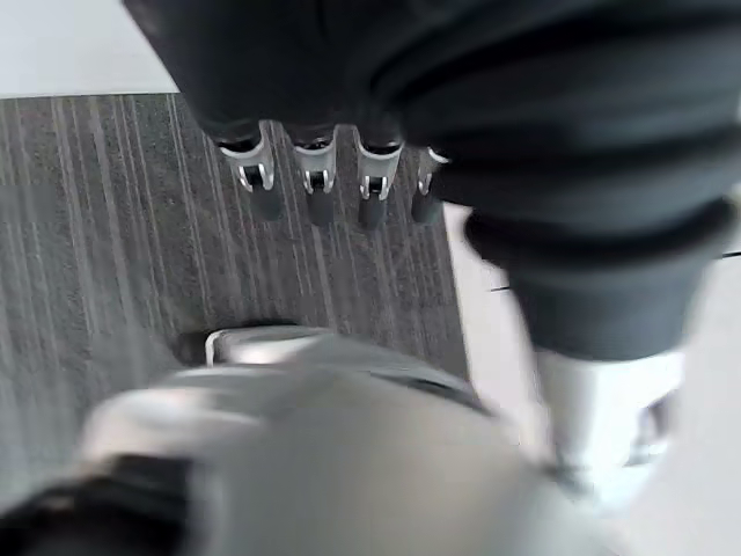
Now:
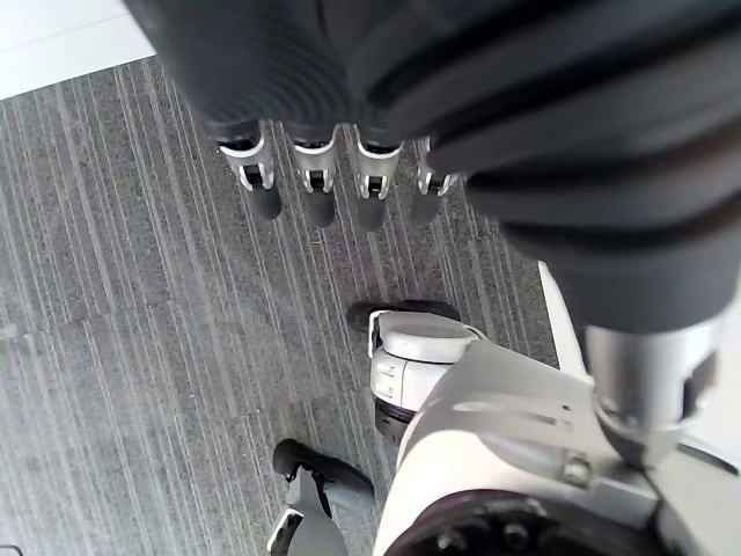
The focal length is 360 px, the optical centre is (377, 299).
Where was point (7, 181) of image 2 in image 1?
out of view
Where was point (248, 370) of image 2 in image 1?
hidden
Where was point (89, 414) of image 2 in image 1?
out of view
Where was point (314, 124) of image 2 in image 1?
on the gripper
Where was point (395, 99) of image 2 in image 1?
on the gripper
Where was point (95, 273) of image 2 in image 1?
out of view
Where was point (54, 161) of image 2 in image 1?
out of view
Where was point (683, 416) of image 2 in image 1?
moved
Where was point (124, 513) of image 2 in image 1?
out of view
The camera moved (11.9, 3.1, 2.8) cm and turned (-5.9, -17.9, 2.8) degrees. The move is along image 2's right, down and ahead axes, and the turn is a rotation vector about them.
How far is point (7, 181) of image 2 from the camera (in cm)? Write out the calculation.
In image 1: out of view, so can't triangulate
Estimated depth ≈ 56.8 cm
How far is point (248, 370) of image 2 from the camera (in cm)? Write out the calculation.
In image 1: hidden, so can't triangulate
Estimated depth ≈ 60.7 cm
